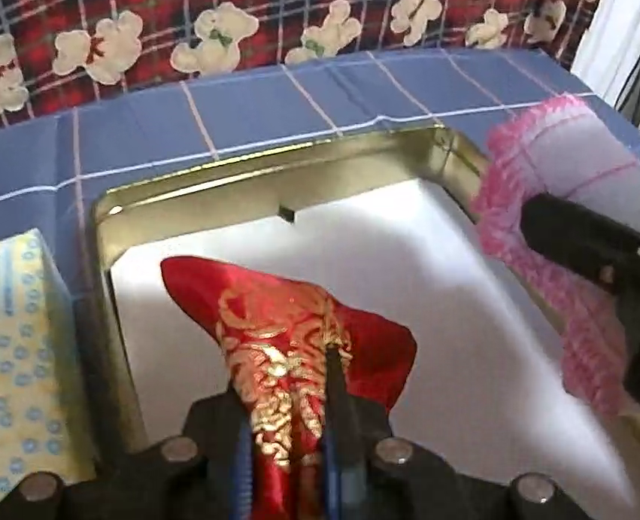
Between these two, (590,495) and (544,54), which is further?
(544,54)

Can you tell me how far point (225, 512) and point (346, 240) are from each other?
0.181 meters

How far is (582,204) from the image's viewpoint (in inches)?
4.66

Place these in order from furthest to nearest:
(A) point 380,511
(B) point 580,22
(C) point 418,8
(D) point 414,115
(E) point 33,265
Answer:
(B) point 580,22 → (C) point 418,8 → (D) point 414,115 → (E) point 33,265 → (A) point 380,511

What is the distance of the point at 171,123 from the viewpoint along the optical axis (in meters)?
0.309

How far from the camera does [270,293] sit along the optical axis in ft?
0.360

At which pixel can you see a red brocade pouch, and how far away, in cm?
[301, 349], 10.0 cm

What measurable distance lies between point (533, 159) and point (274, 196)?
0.454 feet

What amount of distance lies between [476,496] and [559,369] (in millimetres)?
157

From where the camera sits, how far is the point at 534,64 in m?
0.467

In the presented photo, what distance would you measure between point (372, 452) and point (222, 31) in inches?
14.11

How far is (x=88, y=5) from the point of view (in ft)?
0.877

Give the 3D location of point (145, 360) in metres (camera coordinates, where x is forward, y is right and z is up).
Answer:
(0.181, -0.073, -0.043)

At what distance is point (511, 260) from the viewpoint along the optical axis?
14.7cm

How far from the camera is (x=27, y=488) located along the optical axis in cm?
6.1

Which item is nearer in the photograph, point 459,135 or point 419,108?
point 459,135

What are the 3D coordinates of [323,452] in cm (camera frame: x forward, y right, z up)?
(8.8, 0.1, -3.9)

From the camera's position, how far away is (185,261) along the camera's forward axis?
123mm
